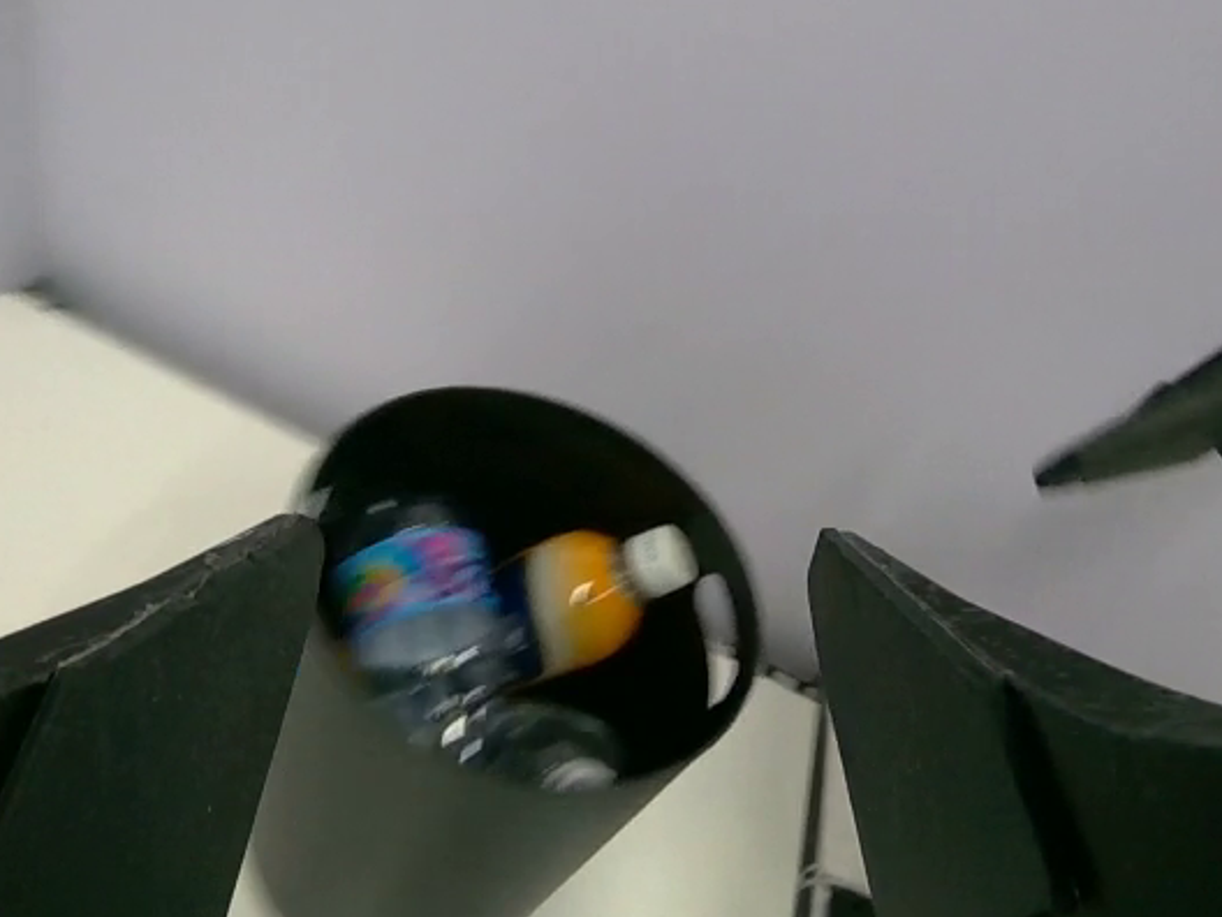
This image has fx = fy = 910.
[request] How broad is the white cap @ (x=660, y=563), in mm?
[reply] 31 millimetres.
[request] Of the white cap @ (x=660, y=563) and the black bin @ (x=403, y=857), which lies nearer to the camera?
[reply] The black bin.
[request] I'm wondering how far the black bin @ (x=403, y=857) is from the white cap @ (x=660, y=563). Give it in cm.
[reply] 16.3 centimetres.
